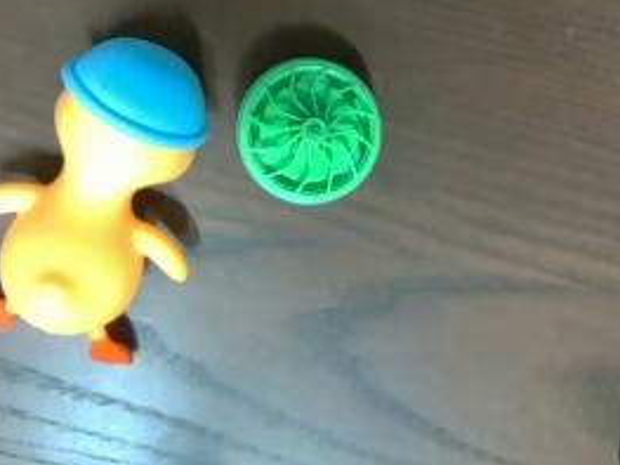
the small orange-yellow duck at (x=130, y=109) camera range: 24.7 centimeters.
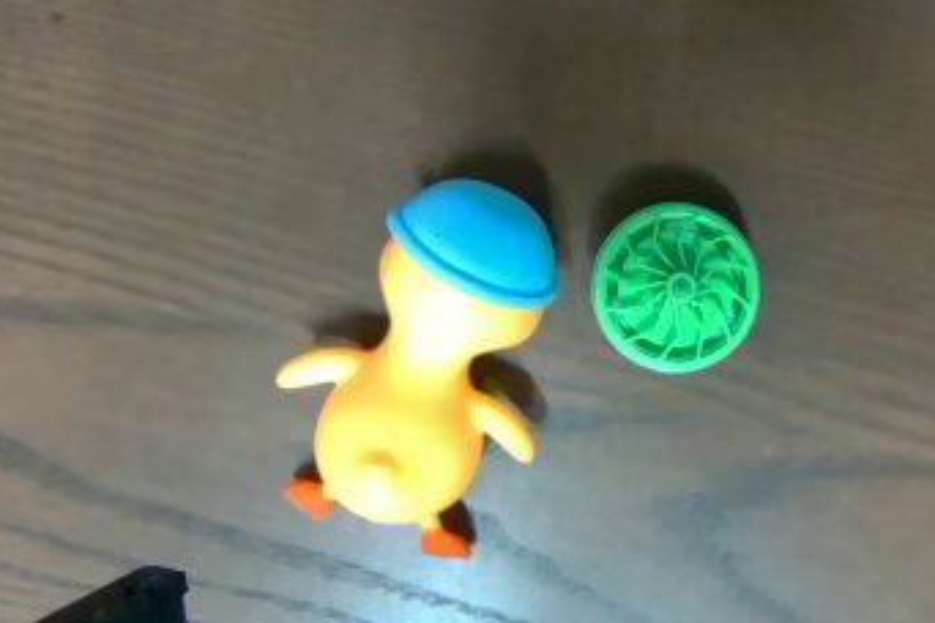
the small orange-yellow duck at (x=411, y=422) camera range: 25.3 centimeters.
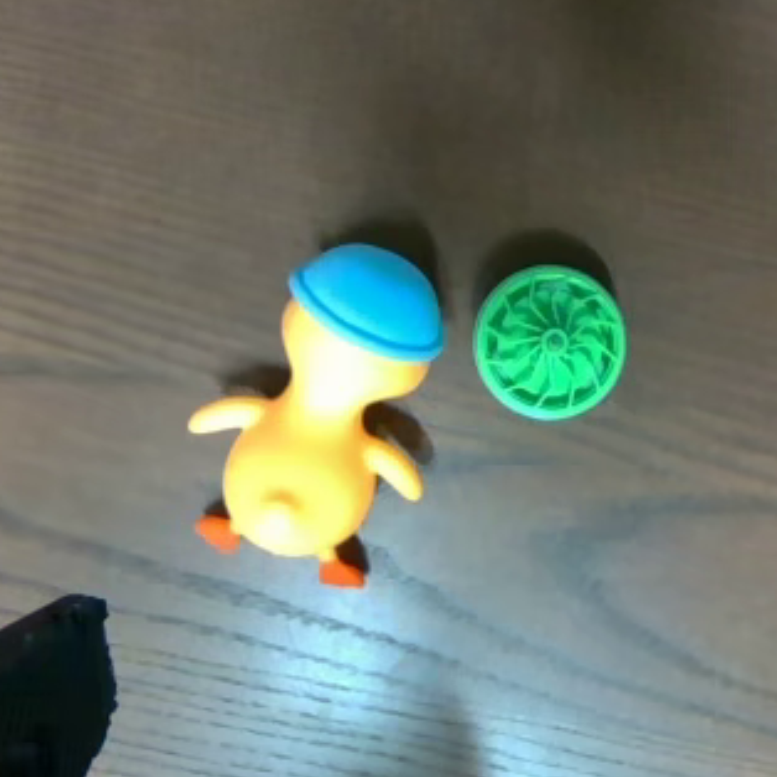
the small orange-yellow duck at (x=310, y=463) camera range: 25.3 centimeters.
